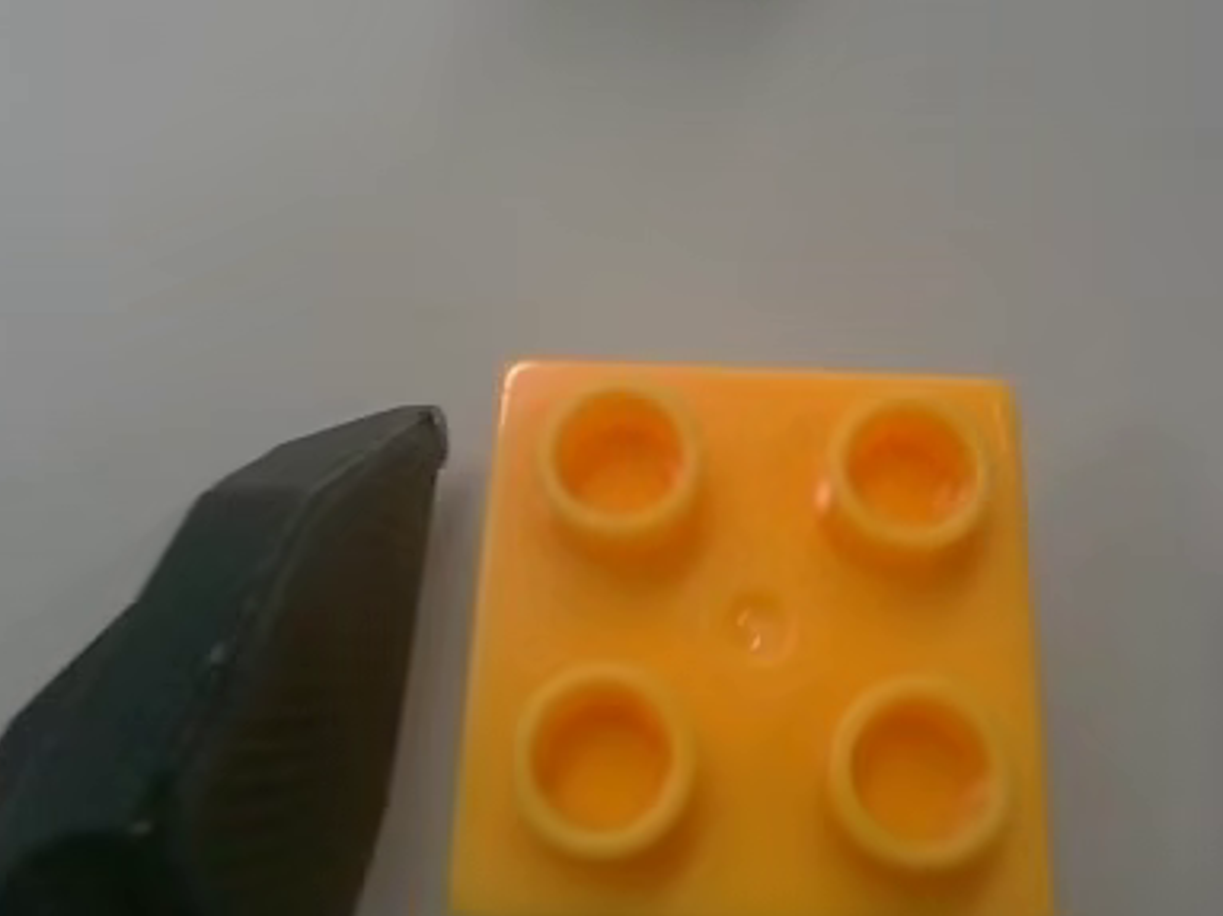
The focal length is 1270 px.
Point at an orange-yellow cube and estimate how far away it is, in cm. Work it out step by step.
Pixel: (755, 713)
Opposite edges: (478, 642), (1033, 660)
Size in the image = √((1033 − 478)² + (660 − 642)²) = 555 px
Real size ≈ 3.4 cm
Depth = focal length × real size / size in the image = 1270 × 3.4 / 555 = 7.8 cm
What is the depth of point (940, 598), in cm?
7.9
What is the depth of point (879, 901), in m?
0.07
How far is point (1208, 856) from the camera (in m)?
0.09
